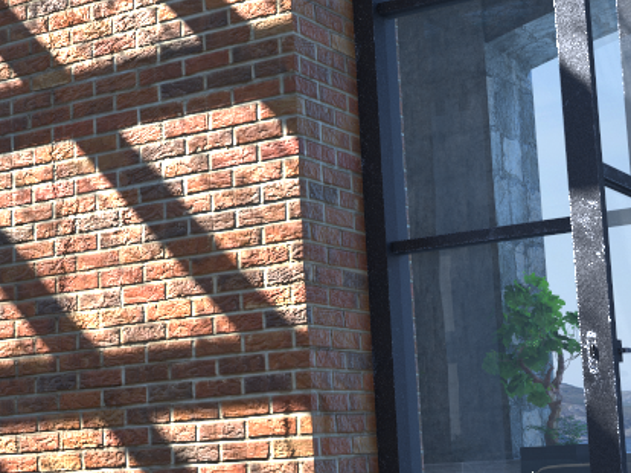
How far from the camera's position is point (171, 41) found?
14.7ft

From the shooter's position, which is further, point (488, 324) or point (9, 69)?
point (9, 69)

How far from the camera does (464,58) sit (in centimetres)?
445

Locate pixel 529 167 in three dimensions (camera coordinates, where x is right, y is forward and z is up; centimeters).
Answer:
(68, 429, 22)

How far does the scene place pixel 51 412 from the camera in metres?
4.58

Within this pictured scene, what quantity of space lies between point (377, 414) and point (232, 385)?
19.8 inches

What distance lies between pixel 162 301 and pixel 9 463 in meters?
0.83

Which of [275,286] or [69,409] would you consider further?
[69,409]

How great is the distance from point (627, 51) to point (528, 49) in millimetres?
630

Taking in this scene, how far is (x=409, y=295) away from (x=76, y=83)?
136 centimetres

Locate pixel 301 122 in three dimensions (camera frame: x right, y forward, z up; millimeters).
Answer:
(-44, 4215, 353)

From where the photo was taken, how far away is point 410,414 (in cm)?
441

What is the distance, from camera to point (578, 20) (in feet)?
11.0

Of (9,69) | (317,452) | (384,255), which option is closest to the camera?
(317,452)

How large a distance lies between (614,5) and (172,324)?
1708 mm

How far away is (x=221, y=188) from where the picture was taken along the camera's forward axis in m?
4.32

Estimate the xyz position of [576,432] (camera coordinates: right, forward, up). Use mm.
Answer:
(803, 4106, -601)

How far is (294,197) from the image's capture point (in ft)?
13.7

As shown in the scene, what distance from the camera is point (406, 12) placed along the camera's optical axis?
459 cm

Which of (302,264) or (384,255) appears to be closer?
(302,264)

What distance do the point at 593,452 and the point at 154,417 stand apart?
1.65 metres

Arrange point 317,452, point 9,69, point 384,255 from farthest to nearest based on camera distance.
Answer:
point 9,69
point 384,255
point 317,452

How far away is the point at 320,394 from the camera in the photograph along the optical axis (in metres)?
4.11
